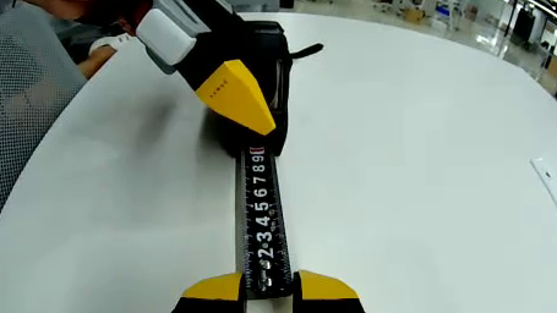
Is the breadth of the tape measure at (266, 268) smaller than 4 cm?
yes
